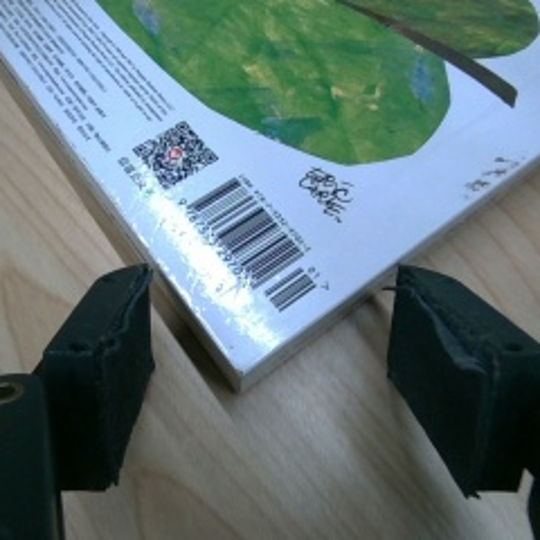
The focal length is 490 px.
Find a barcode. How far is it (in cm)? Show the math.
Position in the image: (237, 223)
Endpoints: (222, 251), (266, 213)
Span in the image = √((266 − 222)² + (251 − 213)²) = 58 px
True span ≈ 1.1 cm
Depth = focal length × true span / span in the image = 490 × 1.1 / 58 = 9.3 cm
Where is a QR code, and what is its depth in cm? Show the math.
Position in the image: (174, 154)
Endpoints: (152, 168), (200, 139)
Span in the image = √((200 − 152)² + (168 − 139)²) = 56 px
True span ≈ 1.2 cm
Depth = focal length × true span / span in the image = 490 × 1.2 / 56 = 10.5 cm
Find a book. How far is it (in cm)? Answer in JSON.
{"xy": [280, 136], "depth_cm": 9.9}
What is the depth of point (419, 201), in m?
0.093
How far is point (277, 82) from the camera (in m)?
0.106
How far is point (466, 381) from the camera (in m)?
0.067
